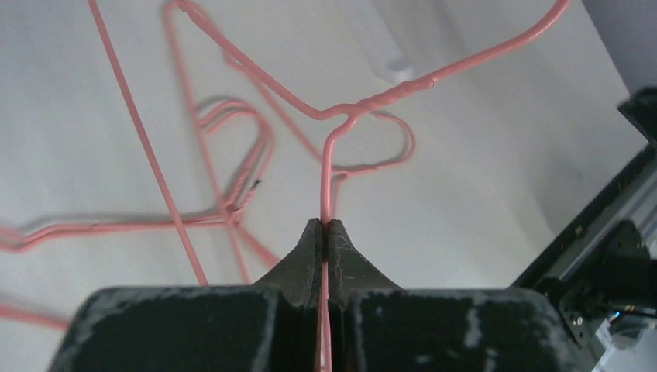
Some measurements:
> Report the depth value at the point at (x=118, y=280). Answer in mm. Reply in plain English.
Looks like 268 mm.
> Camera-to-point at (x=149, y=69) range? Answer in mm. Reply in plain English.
295 mm or so.
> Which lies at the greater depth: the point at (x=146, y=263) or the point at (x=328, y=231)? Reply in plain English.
The point at (x=146, y=263) is further away.
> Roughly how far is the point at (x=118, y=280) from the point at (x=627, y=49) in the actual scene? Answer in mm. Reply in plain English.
776 mm or so.
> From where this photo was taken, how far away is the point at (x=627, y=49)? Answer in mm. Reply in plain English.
Roughly 542 mm.
